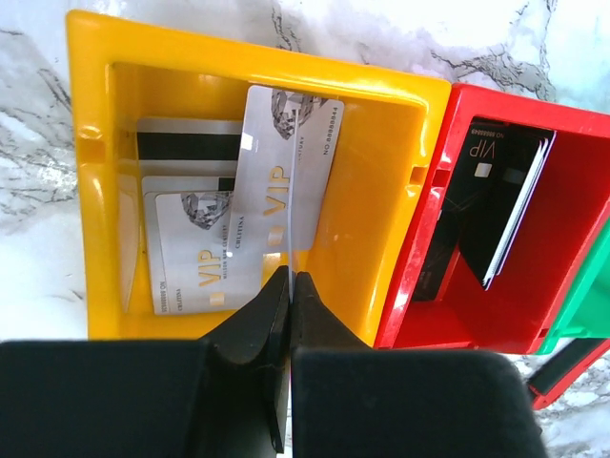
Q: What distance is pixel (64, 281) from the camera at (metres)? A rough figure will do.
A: 0.20 m
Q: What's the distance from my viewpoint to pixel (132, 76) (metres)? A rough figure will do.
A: 0.15 m
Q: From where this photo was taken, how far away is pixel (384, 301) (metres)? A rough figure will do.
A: 0.17 m
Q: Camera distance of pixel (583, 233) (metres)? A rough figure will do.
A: 0.19 m
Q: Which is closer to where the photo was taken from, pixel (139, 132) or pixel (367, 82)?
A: pixel (367, 82)
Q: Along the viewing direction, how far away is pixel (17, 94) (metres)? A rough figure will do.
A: 0.16 m
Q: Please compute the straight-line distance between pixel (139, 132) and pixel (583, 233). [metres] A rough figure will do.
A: 0.23 m
